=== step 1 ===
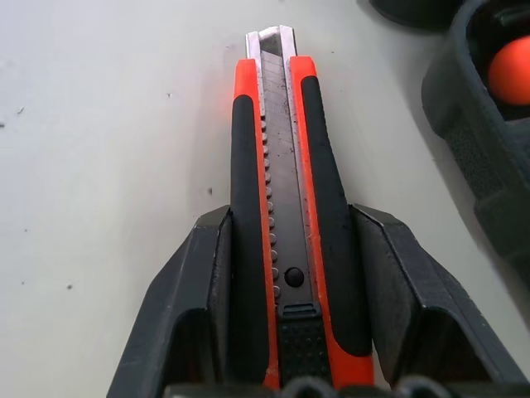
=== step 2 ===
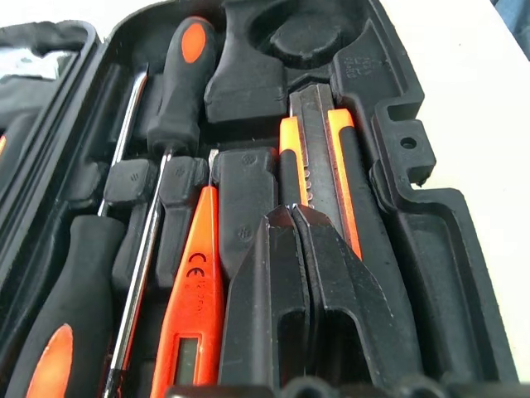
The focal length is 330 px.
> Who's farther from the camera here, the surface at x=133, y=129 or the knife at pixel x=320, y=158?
surface at x=133, y=129
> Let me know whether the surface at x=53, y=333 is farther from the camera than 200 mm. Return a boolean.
false
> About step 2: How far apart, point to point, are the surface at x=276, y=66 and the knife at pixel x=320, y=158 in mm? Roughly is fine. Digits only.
54
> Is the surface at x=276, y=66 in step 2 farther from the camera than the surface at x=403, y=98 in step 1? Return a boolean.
true
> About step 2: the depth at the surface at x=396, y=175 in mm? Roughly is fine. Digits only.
100
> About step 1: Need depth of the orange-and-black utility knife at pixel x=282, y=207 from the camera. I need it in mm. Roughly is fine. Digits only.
91
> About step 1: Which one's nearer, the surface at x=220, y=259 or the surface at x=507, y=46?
surface at x=220, y=259
